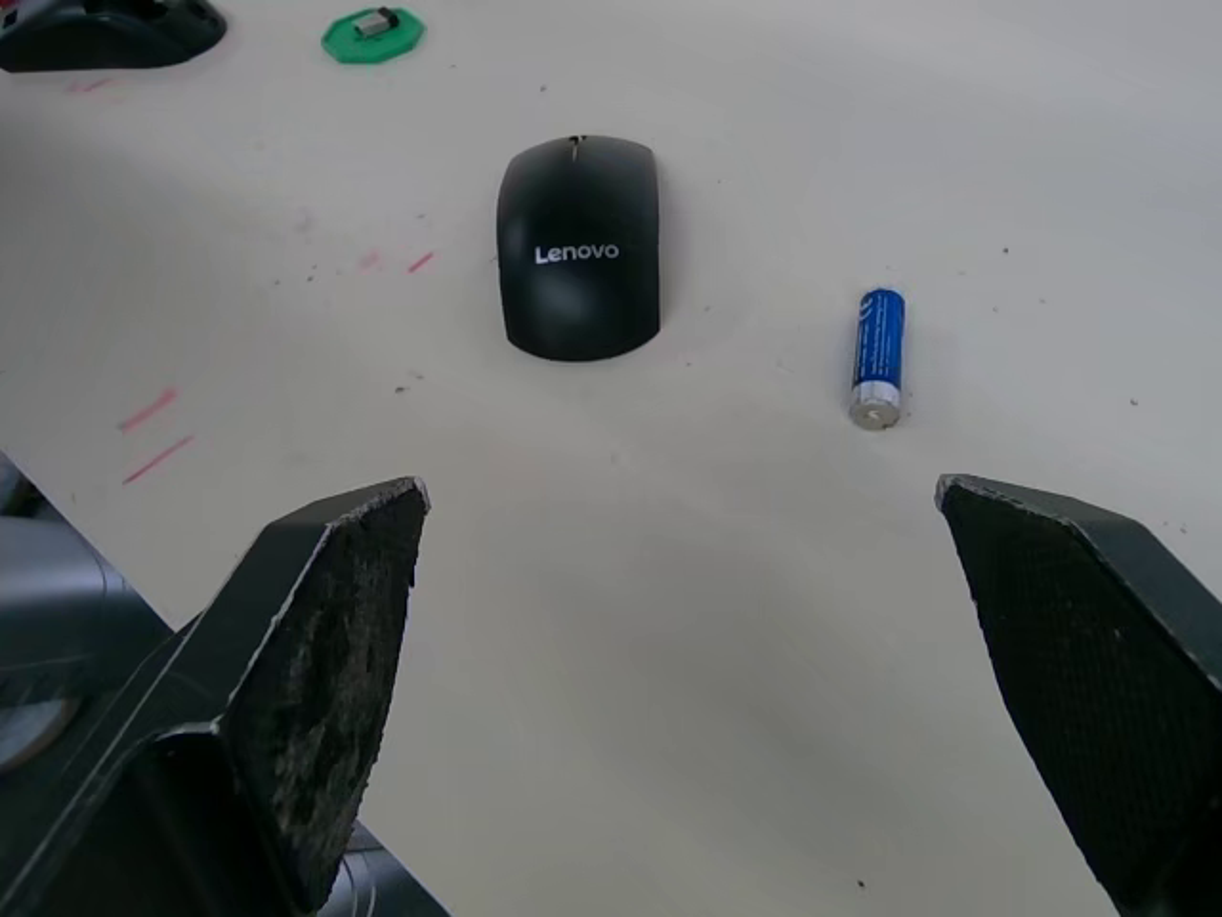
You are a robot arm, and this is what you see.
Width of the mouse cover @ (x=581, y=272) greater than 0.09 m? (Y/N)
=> N
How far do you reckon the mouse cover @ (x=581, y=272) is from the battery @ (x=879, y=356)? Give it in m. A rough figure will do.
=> 0.09 m
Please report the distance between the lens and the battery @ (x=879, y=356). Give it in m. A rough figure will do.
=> 0.22 m
